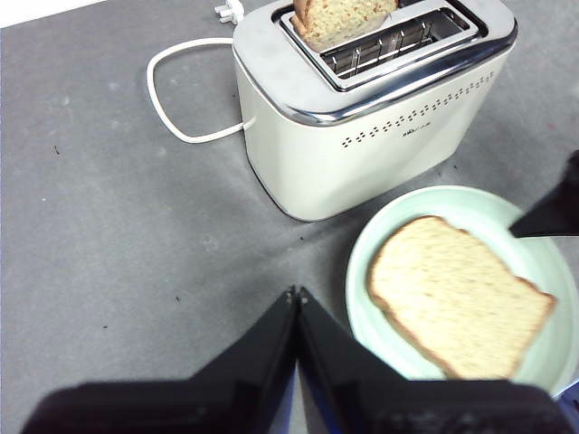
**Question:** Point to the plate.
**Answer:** (398, 217)

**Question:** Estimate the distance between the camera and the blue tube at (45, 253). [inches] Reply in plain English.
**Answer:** I can't answer that: there isn't a blue tube in the photo.

